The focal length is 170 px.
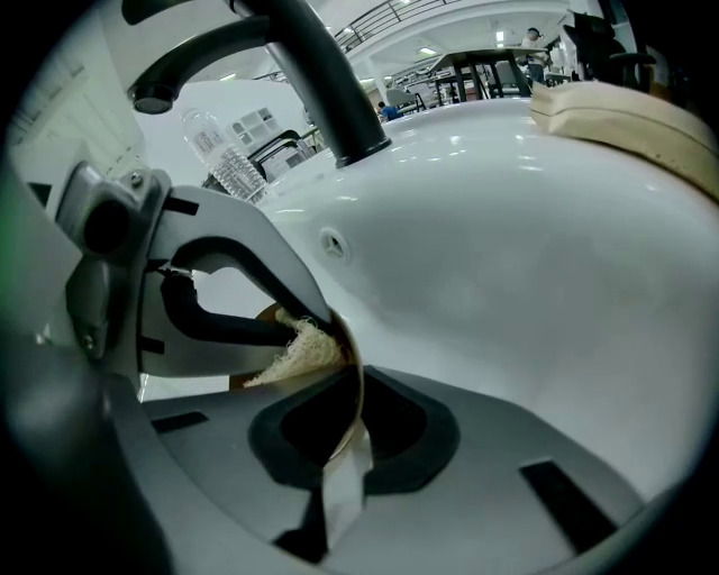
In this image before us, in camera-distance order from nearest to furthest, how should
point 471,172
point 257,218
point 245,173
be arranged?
point 471,172
point 257,218
point 245,173

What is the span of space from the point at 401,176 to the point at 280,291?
7.9 cm

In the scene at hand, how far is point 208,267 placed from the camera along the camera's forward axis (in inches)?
2.89

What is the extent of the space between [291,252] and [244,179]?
0.29 metres

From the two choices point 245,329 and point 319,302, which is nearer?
point 245,329

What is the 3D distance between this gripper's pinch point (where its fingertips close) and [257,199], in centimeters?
32.3

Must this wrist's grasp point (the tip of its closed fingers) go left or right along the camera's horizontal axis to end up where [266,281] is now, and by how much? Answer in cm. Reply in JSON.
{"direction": "left", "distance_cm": 3.9}

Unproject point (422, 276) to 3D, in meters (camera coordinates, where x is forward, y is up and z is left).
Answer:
(0.077, 0.003, -0.029)

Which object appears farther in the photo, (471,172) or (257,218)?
(257,218)

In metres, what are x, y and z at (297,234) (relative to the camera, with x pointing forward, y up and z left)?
(0.130, 0.041, 0.051)

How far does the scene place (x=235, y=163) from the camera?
0.707ft

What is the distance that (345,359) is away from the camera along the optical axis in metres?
0.11

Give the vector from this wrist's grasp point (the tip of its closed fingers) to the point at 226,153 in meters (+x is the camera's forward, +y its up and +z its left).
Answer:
(0.088, 0.270, 0.215)

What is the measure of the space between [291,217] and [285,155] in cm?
371.3

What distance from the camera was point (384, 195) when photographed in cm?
7.2

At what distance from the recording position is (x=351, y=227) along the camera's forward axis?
9.0 centimetres

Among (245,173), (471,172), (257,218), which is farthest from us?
(245,173)

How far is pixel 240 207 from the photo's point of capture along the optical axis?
0.07 metres

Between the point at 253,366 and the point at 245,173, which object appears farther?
the point at 245,173

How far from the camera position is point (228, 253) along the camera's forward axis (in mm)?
67

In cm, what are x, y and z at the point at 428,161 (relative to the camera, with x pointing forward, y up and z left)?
(6.2, 5.4, -3.0)

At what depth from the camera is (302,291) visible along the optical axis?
0.09 m

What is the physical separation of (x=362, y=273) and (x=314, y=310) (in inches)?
1.44

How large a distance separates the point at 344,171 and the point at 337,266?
2.51 inches

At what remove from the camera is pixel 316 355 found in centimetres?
8.3

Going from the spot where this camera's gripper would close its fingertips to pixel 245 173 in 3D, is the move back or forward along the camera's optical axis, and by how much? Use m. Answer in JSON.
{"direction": "forward", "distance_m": 0.131}
